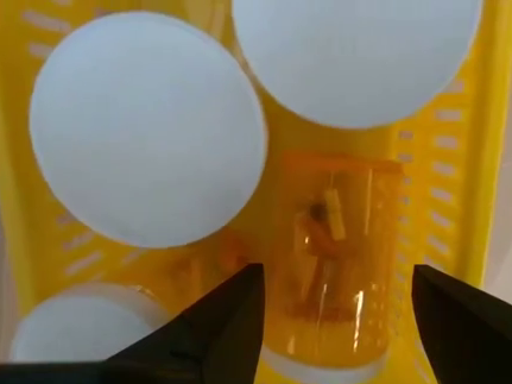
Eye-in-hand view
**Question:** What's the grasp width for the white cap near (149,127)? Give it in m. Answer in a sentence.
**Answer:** The white cap near (149,127) has a width of 0.04 m.

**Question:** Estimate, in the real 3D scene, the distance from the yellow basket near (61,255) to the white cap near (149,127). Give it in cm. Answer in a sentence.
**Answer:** The distance of the yellow basket near (61,255) from the white cap near (149,127) is about 5 cm.

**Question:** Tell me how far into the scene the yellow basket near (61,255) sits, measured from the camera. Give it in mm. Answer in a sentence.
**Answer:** The camera sees the yellow basket near (61,255) at a depth of 101 mm.

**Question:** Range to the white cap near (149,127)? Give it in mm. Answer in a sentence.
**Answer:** The white cap near (149,127) is at a depth of 72 mm.

